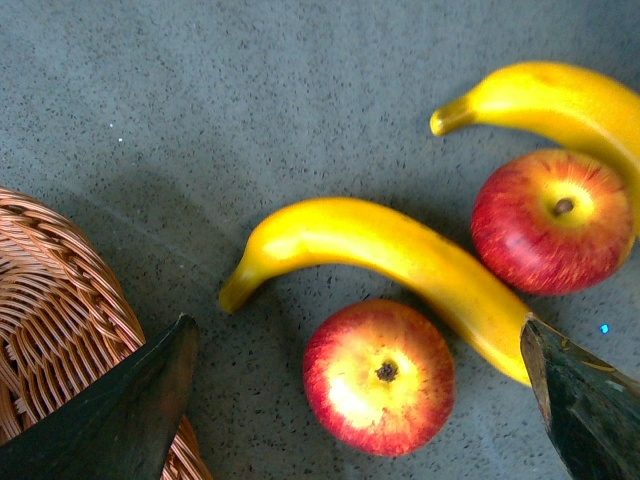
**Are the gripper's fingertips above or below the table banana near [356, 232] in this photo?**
In the photo, the gripper's fingertips are below the table banana near [356, 232].

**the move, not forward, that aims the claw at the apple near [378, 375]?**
Slide 1.6 cm right and 6.3 cm down.

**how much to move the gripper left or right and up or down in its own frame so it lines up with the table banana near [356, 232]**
It's 1.2 cm right and 3.4 cm down.

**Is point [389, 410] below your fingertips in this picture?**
Yes.

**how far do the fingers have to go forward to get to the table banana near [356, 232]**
About 11.6 cm along the axis.

